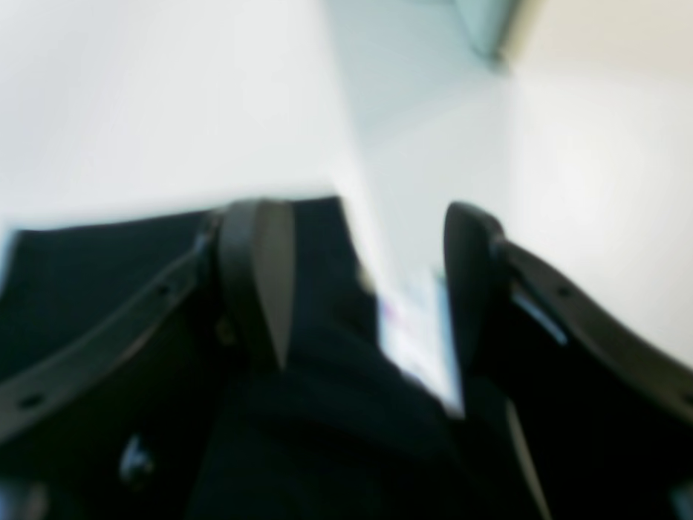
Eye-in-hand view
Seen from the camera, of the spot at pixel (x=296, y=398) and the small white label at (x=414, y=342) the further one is the small white label at (x=414, y=342).
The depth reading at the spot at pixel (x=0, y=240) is 23.8cm.
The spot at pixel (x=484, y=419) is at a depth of 19.2cm.
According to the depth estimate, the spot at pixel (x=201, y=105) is 29.3cm from the camera.
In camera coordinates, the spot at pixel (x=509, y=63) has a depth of 33.9cm.
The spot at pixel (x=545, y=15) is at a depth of 37.1cm.
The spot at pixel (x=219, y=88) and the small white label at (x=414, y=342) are 22.8cm apart.
